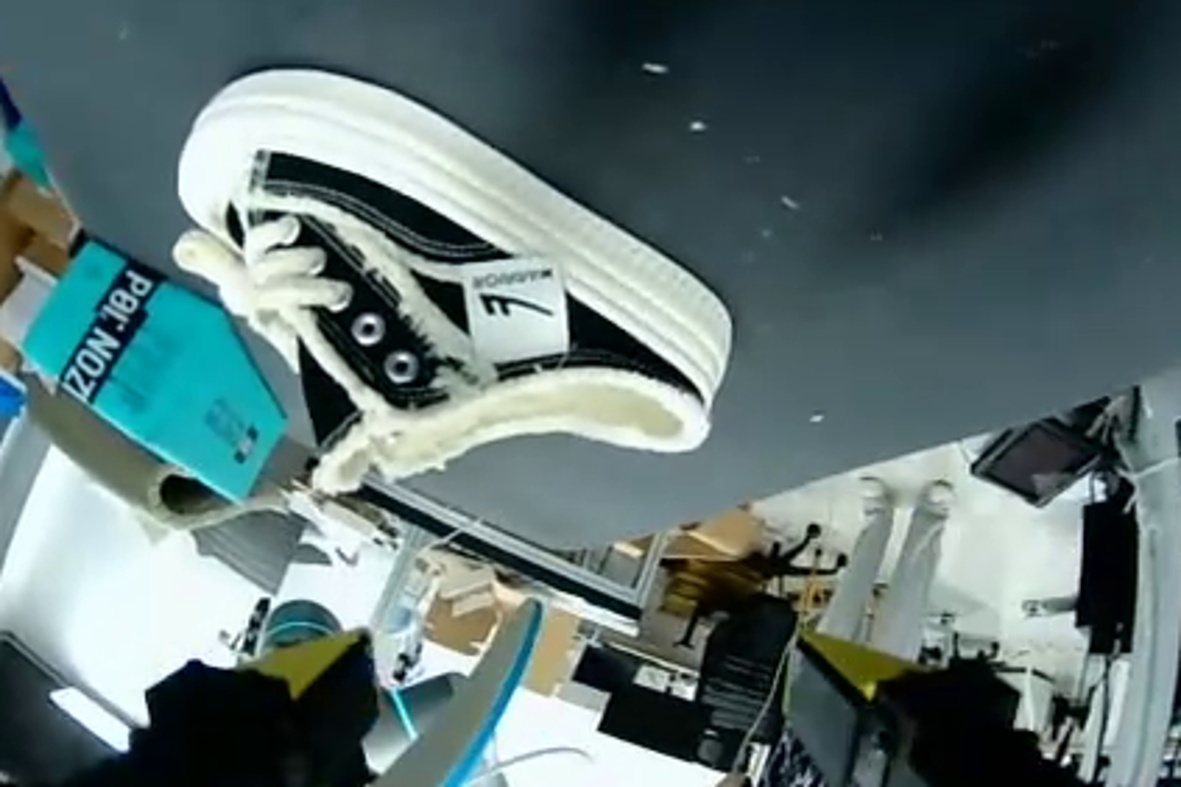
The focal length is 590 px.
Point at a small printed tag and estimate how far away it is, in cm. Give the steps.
Location: (520, 291)
Opposite edges: (467, 316), (564, 303)
Apparent span = √((564 - 467)² + (316 - 303)²) = 98 px
Real span ≈ 3.4 cm
Depth = focal length · real span / apparent span = 590 · 3.4 / 98 = 20.5 cm
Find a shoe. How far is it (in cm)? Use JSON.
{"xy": [453, 305], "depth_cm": 19.6}
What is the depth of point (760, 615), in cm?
241.2
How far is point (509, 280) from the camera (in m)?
0.195
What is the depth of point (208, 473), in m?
0.578
